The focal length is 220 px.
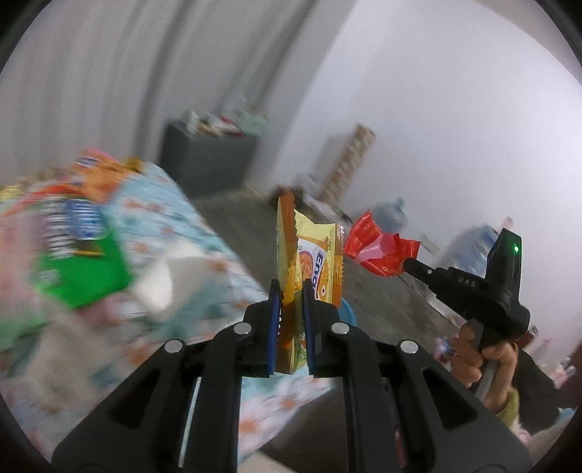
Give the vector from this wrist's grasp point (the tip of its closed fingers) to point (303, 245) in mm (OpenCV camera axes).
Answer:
(7, -26, 10)

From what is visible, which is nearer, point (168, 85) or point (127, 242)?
point (127, 242)

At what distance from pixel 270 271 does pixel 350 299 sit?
0.461 metres

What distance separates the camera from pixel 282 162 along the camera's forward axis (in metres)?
1.612

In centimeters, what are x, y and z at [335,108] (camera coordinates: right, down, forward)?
(34.8, -100.6, 160.5)

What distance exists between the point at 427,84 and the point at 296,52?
3.473ft

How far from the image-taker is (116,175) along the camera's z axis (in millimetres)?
308

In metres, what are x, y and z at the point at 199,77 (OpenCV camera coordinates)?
(-0.560, -0.929, 1.021)

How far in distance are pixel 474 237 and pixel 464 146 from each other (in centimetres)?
69.7

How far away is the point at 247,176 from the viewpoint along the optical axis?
1.662 metres

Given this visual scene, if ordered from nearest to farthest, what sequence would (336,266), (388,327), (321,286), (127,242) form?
(321,286)
(336,266)
(127,242)
(388,327)

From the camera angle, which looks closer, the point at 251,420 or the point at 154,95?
the point at 251,420

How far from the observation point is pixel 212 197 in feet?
4.523

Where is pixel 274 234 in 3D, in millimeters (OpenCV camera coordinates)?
(-110, 12, 1349)

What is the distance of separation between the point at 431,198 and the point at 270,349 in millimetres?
1825

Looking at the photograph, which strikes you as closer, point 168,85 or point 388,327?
point 168,85

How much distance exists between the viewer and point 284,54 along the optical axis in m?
1.271

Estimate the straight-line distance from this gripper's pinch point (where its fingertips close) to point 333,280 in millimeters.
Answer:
50

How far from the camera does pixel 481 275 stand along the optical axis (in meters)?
1.210

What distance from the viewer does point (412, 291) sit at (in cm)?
151.4

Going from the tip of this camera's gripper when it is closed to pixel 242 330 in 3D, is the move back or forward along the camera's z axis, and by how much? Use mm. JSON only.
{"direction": "back", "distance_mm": 56}

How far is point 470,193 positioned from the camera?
130.3 cm

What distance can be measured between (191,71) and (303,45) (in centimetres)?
80.9

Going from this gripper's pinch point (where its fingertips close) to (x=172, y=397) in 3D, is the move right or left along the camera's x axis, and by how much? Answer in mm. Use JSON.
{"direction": "left", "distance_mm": 35}

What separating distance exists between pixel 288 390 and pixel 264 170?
153.5cm

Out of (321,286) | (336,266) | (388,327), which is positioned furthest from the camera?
(388,327)

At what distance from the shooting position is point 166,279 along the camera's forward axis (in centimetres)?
25.5
